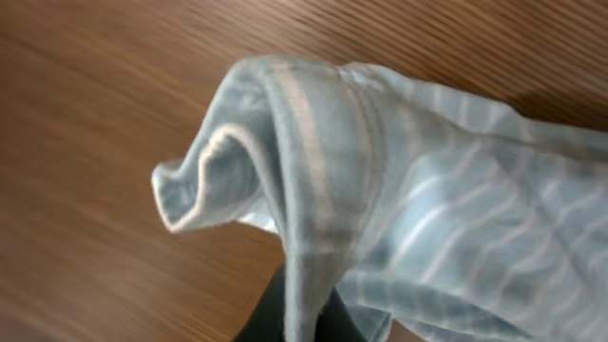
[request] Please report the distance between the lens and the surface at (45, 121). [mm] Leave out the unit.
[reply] 156
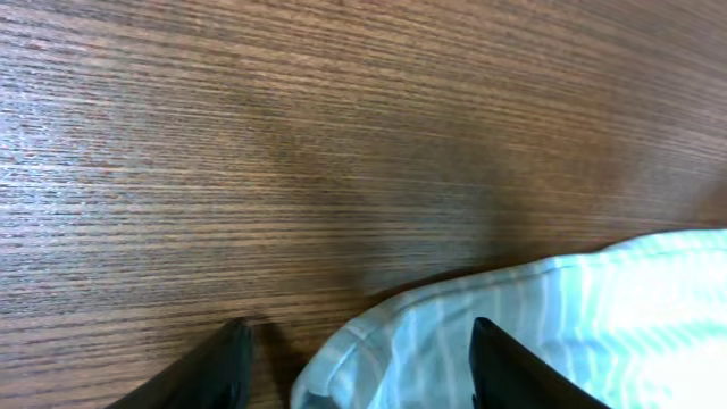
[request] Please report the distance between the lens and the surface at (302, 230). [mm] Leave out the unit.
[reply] 105
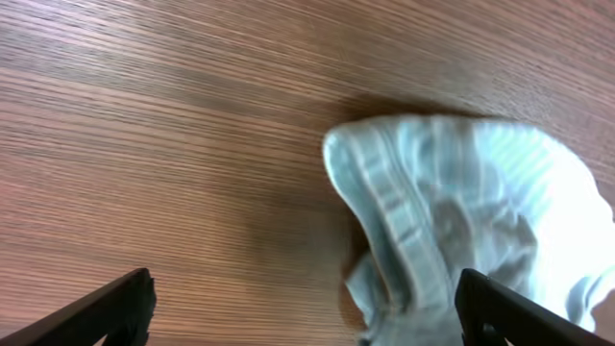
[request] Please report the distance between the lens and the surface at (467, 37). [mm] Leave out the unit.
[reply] 149
